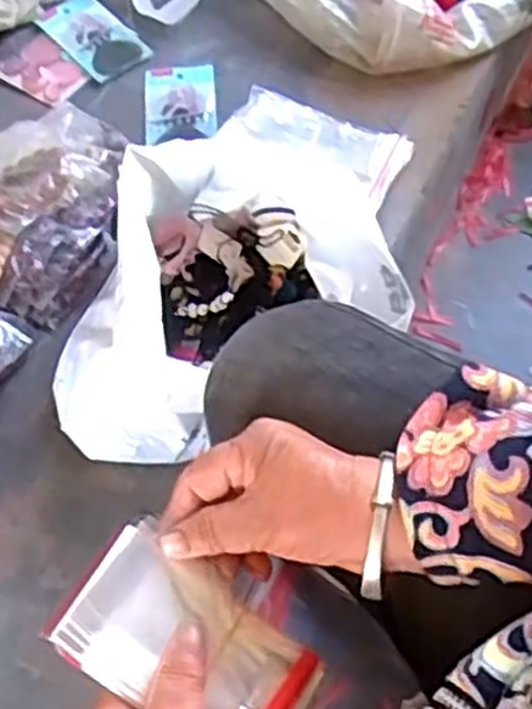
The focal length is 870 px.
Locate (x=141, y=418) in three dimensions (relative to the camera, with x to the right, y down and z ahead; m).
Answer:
(-0.095, 0.049, 0.665)

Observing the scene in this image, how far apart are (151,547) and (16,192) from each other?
1.461 feet

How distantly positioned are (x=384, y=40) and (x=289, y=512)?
67.6cm

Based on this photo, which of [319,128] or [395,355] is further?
[319,128]

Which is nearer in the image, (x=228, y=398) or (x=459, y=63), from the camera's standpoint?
(x=228, y=398)

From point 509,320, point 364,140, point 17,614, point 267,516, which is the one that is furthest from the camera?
point 509,320

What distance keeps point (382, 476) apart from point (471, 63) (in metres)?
0.659

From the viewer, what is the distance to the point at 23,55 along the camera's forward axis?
0.971m

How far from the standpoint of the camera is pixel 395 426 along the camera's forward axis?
45.4cm

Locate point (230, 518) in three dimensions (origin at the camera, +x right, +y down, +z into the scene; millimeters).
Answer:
(-17, 76, 407)

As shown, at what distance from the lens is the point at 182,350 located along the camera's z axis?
727 millimetres

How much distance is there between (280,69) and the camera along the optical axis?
0.960 m

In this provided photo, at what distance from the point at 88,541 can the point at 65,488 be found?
5.0cm

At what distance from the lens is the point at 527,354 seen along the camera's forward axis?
3.250 feet

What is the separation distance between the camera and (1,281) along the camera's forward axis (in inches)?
29.14

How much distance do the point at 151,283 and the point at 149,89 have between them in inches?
15.19

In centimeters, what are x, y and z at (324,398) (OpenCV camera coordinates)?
(3.0, 2.3, 46.1)

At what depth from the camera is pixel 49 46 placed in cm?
97.8

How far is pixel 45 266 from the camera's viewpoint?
29.94 inches

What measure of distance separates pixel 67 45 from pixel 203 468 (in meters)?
0.719

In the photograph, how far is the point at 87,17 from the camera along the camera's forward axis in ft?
3.290

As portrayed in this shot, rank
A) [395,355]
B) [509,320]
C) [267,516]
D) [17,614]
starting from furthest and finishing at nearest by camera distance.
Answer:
[509,320], [17,614], [395,355], [267,516]

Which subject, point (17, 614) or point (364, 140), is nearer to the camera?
point (17, 614)
